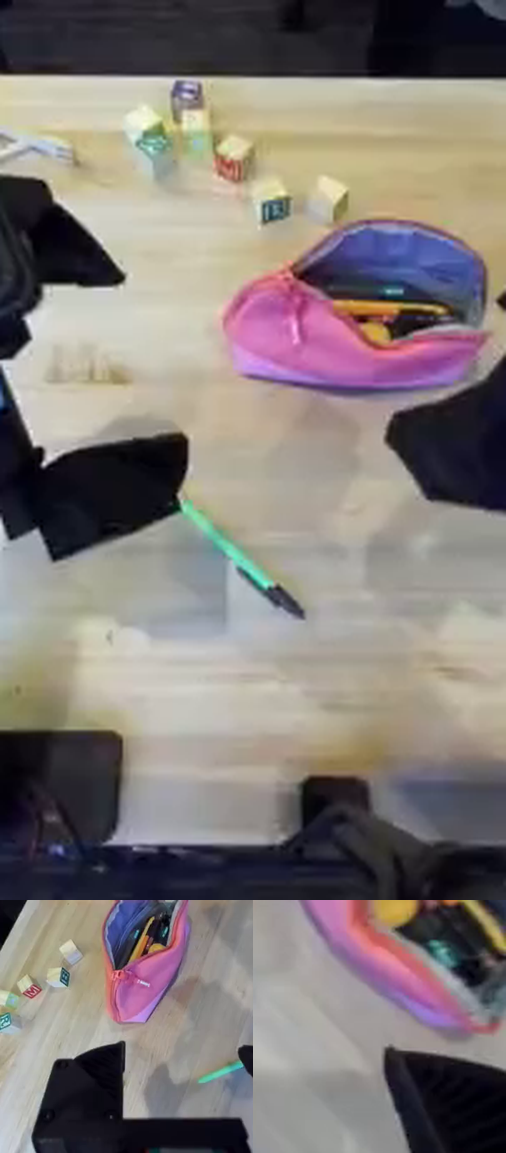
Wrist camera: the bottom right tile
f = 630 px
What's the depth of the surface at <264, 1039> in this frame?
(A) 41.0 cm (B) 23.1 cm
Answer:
(A) 41.0 cm
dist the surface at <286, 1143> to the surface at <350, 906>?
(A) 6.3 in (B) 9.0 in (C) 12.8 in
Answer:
(A) 6.3 in
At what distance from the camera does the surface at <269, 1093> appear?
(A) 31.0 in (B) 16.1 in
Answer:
(B) 16.1 in
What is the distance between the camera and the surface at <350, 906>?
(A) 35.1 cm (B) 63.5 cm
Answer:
(A) 35.1 cm
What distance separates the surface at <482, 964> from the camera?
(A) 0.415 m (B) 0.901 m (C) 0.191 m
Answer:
(A) 0.415 m
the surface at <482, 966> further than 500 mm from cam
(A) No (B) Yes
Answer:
(A) No
